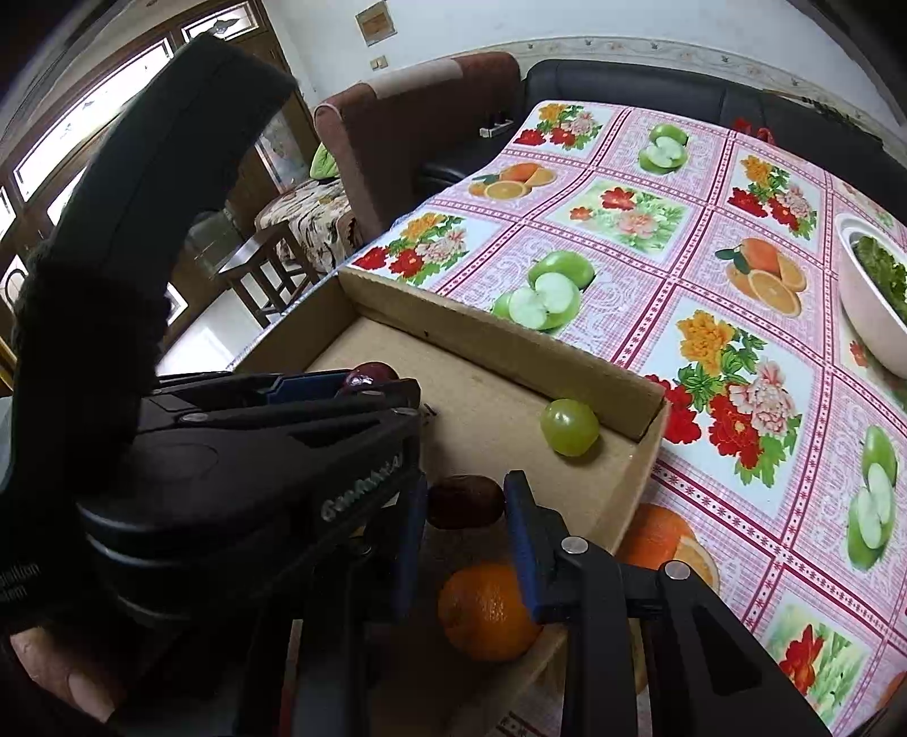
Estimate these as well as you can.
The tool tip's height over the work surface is 1 in.
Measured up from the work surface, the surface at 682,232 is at 0 in.
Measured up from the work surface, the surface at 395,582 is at 3 in.
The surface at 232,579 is 4 in above the work surface.
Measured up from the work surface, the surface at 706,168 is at 1 in.
